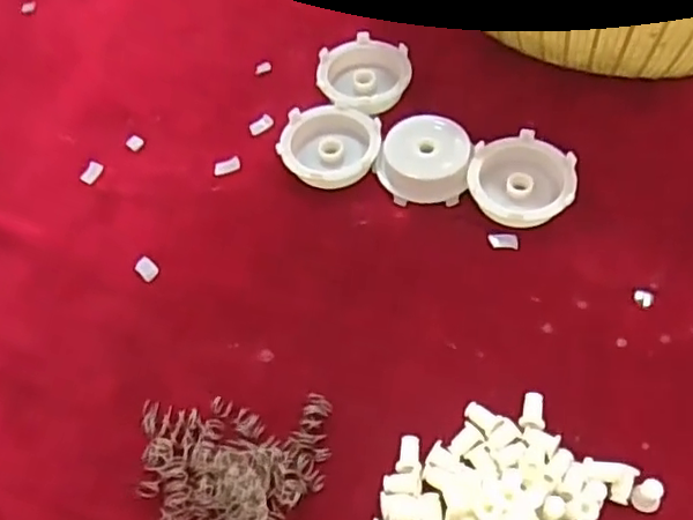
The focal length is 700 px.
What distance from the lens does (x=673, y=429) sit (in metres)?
0.313

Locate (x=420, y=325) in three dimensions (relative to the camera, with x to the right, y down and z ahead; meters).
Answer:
(0.037, 0.033, 0.348)

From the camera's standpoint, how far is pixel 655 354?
334 mm

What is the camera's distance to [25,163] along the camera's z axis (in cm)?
42.7

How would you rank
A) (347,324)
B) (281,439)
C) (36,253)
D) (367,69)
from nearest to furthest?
(281,439), (347,324), (36,253), (367,69)

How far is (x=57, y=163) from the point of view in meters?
0.427

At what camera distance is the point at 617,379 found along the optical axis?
0.328 meters

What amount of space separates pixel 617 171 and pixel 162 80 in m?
0.291

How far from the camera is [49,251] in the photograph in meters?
0.391

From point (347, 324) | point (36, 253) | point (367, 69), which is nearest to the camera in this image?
point (347, 324)

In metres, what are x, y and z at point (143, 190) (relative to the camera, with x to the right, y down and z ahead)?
(-0.120, -0.041, 0.419)

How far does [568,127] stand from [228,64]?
227 millimetres

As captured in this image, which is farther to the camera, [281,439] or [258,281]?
[258,281]

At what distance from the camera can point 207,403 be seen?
332mm

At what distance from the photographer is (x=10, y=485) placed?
32.0cm

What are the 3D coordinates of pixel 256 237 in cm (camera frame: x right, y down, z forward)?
(-5.0, -1.2, 39.0)

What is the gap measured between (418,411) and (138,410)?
5.20 inches

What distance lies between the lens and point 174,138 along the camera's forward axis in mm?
441

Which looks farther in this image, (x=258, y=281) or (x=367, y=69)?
(x=367, y=69)

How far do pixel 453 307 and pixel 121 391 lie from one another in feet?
0.547

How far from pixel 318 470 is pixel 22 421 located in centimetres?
14.4

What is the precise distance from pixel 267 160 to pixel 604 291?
0.679 feet
